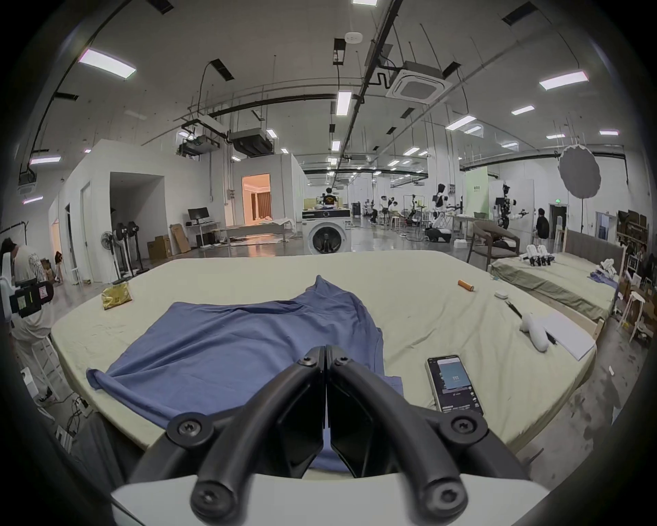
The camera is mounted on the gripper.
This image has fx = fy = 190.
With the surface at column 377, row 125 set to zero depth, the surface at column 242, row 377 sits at -7.25 meters.
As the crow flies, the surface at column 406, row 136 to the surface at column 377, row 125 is 1.45 meters.
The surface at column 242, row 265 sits 1.02 meters from the camera.
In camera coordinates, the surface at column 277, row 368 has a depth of 0.32 meters.
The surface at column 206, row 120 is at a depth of 3.21 meters.
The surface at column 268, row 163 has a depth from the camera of 6.37 meters.
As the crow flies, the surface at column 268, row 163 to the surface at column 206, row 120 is 3.25 meters.
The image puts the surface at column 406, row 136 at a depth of 7.18 meters.
